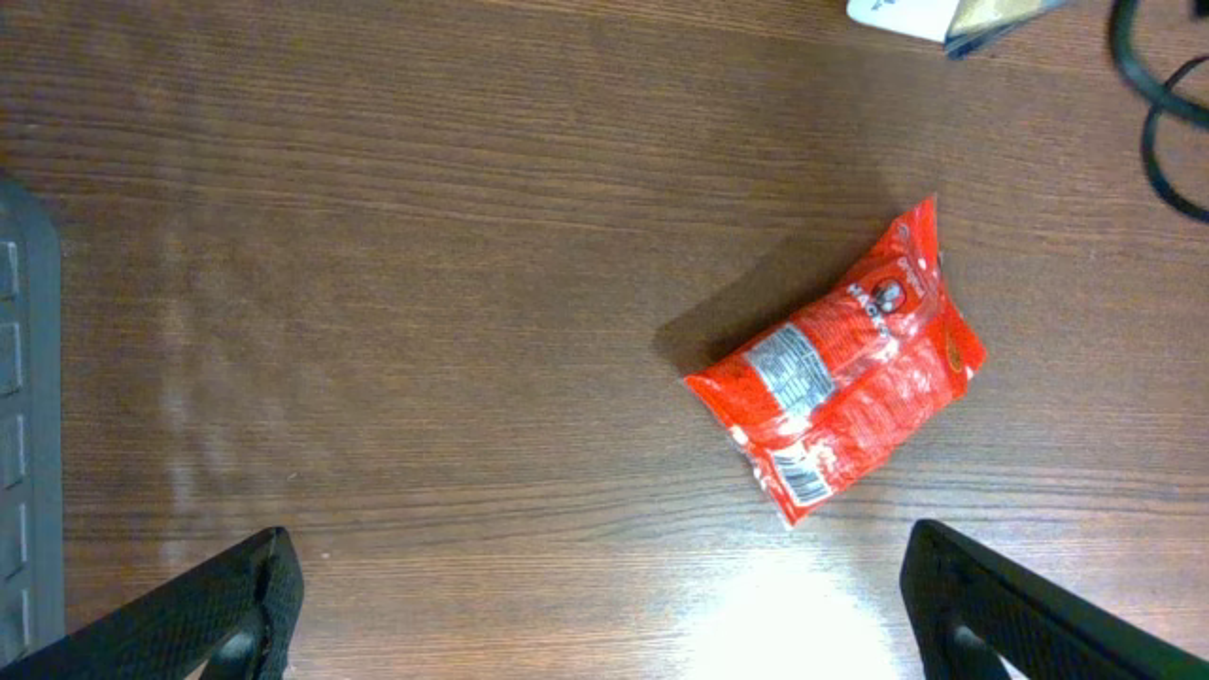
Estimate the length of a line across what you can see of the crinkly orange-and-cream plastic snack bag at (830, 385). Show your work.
Actual size ≈ 13.9 cm
Endpoints: (744, 451), (947, 297)
Apparent size = √((947 − 744)² + (451 − 297)²) = 255 px
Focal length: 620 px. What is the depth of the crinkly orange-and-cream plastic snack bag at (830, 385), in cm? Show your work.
Distance from the camera = focal length × actual size / apparent size = 620 × 13.9 / 255 = 33.8 cm
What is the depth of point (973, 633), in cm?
7.5
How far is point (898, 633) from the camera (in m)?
0.385
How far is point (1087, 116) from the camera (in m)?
0.364
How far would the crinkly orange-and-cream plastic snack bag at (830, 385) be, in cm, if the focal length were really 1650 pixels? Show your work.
Distance from the camera = focal length × actual size / apparent size = 1650 × 13.9 / 255 = 89.9 cm
